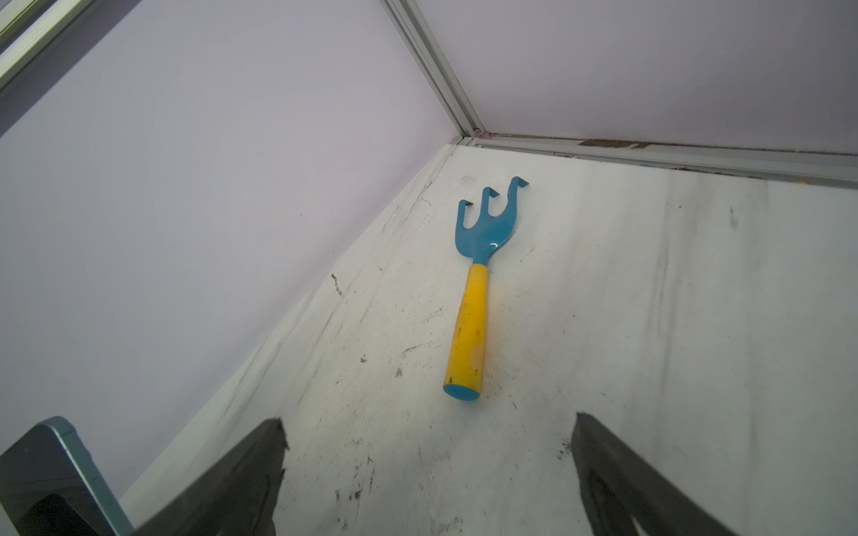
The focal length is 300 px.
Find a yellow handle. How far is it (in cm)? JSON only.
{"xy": [463, 380], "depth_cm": 20.1}
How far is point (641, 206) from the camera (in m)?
0.222
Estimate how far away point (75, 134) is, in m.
0.346
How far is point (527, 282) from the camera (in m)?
0.243
